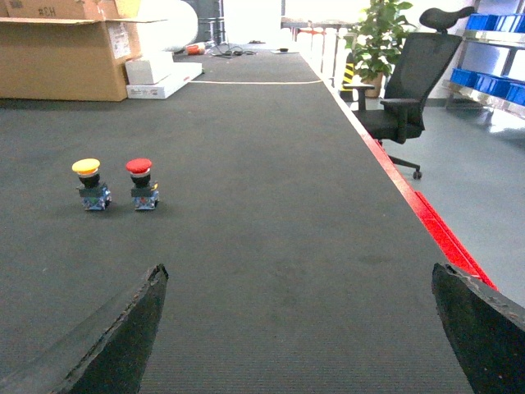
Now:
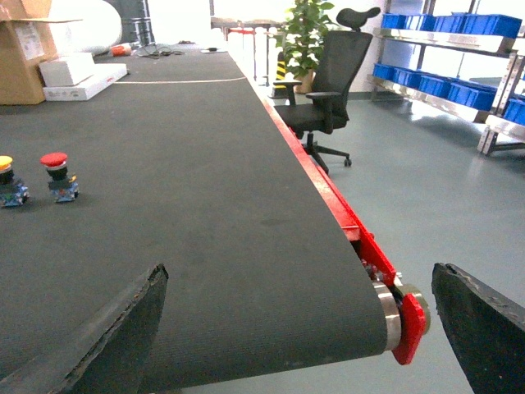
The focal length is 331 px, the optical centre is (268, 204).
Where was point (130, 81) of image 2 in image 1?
[204, 81]
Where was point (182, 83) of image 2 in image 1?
[256, 84]
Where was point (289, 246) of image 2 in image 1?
[396, 294]
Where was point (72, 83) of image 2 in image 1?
[153, 81]
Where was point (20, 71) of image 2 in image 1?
[109, 69]
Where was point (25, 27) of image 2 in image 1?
[116, 27]
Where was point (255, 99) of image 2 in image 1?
[334, 106]
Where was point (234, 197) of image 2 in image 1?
[323, 221]
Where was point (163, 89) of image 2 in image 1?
[238, 91]
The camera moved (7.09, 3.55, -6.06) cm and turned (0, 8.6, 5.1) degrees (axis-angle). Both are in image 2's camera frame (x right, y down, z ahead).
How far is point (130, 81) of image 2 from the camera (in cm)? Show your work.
In image 1: (204, 81)
Lens distortion: small
Corrected for the turn = (204, 81) rotated by (0, -8.6, -5.1) degrees = (139, 84)
Shift in x = 139 - 130 = 9 px, too small to triangulate
Depth: about 142.6 cm
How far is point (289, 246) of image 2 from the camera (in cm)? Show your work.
In image 1: (396, 294)
Lens distortion: small
Corrected for the turn = (396, 294) rotated by (0, -8.6, -5.1) degrees = (349, 281)
Shift in x = 349 - 289 = 60 px
Pixels from centre = 349 - 268 = 81 px
Depth = (focal length * move right - pixels from centre * move ahead) / shift = (331 * 7.09 - 81 * (-6.06)) / 60 = (2346.79 - (-490.86)) / 60 = 2837.65 / 60 = 47.3 cm
